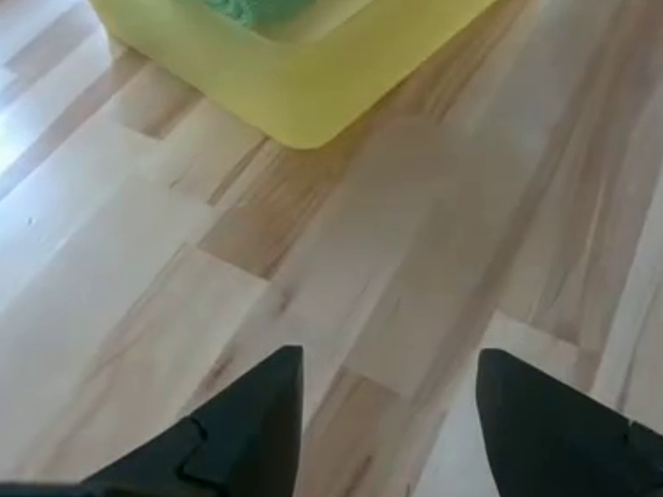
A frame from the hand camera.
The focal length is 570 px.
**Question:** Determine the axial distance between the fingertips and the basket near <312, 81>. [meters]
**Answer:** 0.153 meters

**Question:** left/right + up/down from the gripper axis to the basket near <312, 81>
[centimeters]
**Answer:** left 2.6 centimeters, then up 5.2 centimeters

